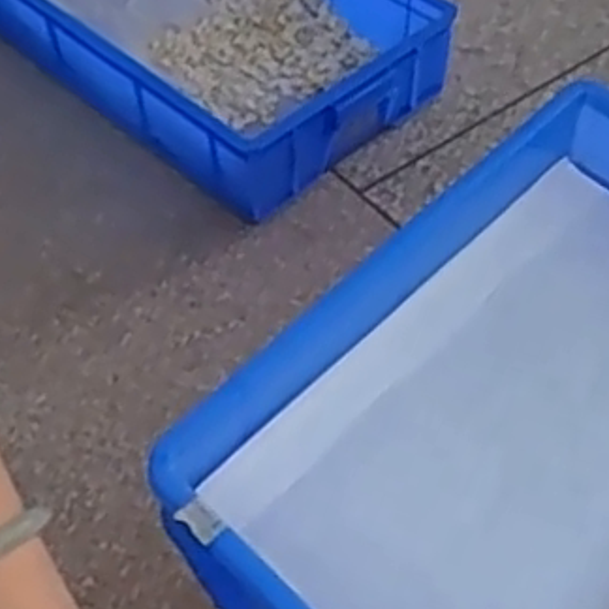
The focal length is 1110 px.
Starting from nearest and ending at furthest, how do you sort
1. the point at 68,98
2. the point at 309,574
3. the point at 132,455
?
the point at 309,574 → the point at 132,455 → the point at 68,98

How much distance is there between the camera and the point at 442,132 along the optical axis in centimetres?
160.3

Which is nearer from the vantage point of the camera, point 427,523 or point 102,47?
point 427,523

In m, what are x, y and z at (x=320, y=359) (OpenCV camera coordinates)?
(0.009, 0.029, 0.596)

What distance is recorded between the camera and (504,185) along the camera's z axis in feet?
2.20

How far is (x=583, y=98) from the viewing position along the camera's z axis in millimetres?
682

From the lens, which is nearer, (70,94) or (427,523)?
(427,523)

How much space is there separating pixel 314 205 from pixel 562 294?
2.857ft

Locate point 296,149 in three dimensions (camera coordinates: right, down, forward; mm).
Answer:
(-11, -206, 1465)

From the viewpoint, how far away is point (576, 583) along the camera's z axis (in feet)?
1.82

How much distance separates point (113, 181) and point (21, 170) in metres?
0.12

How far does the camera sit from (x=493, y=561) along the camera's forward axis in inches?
22.15

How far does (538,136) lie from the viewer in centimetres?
67.1

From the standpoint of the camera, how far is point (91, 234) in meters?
1.49

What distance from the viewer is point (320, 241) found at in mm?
1463

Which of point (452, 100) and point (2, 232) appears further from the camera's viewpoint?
point (452, 100)

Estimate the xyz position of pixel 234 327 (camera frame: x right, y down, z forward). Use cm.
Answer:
(-8.5, 2.8, 137.4)

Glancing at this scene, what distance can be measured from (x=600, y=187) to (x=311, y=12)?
1103 mm

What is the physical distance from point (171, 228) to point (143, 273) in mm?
91

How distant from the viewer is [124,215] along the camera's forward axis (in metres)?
1.51

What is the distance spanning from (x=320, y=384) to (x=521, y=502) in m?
0.12

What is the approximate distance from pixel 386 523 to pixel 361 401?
0.229ft

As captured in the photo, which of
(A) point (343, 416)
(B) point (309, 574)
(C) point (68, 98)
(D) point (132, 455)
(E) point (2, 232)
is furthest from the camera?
(C) point (68, 98)
